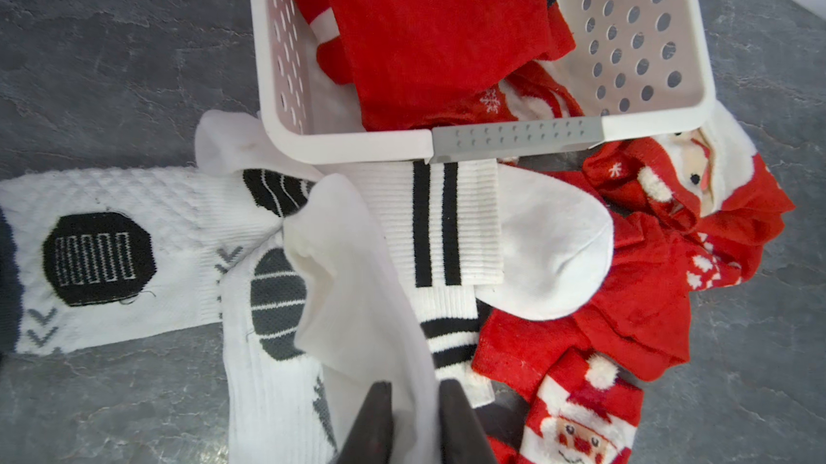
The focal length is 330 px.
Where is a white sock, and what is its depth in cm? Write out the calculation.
Location: (558, 238)
Endpoints: (535, 319), (561, 181)
Span in the image = √((561 − 535)² + (319 − 181)²) = 140 px
True span ≈ 7.6 cm
Distance = focal length × true span / span in the image = 330 × 7.6 / 140 = 17.9 cm
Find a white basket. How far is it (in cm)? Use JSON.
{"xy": [635, 68], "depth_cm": 19.2}
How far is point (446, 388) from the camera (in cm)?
7.6
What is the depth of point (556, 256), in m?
0.177
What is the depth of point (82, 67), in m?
0.193
